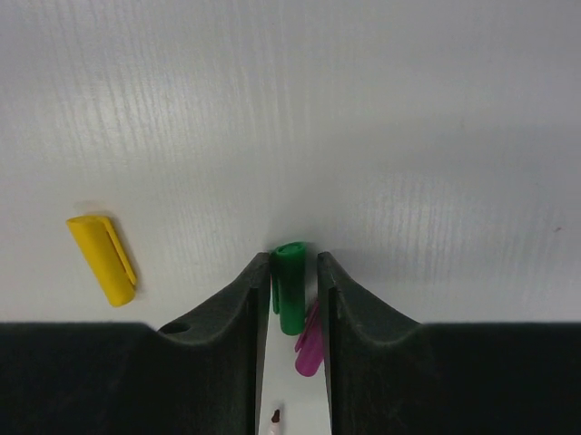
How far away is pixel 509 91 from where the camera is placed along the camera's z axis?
0.401ft

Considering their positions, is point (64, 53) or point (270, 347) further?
point (270, 347)

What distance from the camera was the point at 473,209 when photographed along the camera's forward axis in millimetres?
139

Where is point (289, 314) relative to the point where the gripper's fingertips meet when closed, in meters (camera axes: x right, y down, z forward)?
(-0.002, 0.023, 0.000)

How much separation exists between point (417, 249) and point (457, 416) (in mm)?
122

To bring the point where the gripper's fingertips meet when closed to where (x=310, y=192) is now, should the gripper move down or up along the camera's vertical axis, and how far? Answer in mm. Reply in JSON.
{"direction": "up", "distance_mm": 27}

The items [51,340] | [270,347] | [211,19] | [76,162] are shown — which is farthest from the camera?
[270,347]

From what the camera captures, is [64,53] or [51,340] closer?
[51,340]

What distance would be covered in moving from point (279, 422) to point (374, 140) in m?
0.147

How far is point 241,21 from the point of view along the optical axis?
0.118m

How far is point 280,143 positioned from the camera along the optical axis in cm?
13.3

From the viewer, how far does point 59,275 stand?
15.9 centimetres

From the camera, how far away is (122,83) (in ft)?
0.419

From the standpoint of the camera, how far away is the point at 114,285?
0.150 metres

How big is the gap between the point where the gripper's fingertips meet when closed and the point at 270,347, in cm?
4.9

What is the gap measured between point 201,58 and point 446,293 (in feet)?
0.443

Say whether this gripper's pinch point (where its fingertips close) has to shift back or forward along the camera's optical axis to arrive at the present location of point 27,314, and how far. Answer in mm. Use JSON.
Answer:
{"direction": "forward", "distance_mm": 19}

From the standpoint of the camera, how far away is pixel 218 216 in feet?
0.476

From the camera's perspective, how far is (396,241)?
145 mm

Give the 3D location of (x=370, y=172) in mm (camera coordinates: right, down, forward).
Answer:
(28, -19, 135)

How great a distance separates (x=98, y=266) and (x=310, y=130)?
0.337 ft

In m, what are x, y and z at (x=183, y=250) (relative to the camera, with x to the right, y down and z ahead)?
(-0.048, 0.012, 0.151)

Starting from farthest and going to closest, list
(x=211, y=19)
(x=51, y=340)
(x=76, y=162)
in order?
(x=76, y=162), (x=211, y=19), (x=51, y=340)

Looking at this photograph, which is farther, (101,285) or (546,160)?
(101,285)

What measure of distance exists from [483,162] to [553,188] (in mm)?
30

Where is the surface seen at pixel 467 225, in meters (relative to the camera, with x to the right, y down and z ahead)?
(0.068, 0.001, 0.141)
